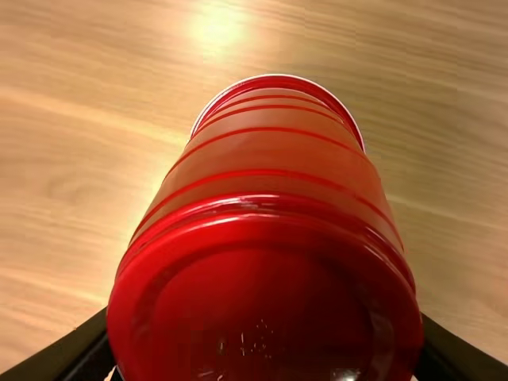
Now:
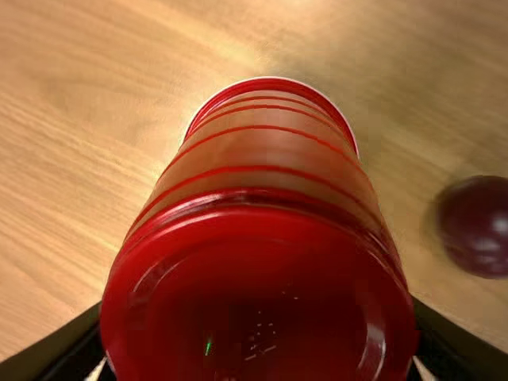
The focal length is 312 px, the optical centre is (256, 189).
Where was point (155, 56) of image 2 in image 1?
[60, 134]
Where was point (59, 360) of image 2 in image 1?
on the gripper
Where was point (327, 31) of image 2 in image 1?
[168, 98]
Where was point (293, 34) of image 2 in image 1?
[147, 104]
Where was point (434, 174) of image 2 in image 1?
hidden
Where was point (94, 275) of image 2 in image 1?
[33, 315]
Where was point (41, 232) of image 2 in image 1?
out of view
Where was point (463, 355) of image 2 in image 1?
on the gripper
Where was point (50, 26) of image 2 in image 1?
out of view
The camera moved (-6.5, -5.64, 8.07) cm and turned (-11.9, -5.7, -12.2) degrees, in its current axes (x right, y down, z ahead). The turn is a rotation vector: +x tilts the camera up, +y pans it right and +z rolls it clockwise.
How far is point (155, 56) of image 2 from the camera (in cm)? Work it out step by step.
Same point in image 1: (60, 134)
Lens distortion: small
With the camera's turn undone = (60, 134) rotated by (11.9, 5.7, 12.2) degrees = (111, 30)
Disparity in x = 111 - 155 = -44 px
Pixels from centre = 111 - 256 = -145 px
Depth = (focal length × move right - pixels from centre × move ahead) / disparity = (312 × (-6.5) - (-145) × 8.07) / (-44) = (-2028 - (-1170.15)) / (-44) = -857.85 / (-44) = 19.5 cm
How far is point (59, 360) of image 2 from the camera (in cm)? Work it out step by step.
Same point in image 1: it moves with the camera, so can't triangulate
Depth by eye ≈ 6.1 cm
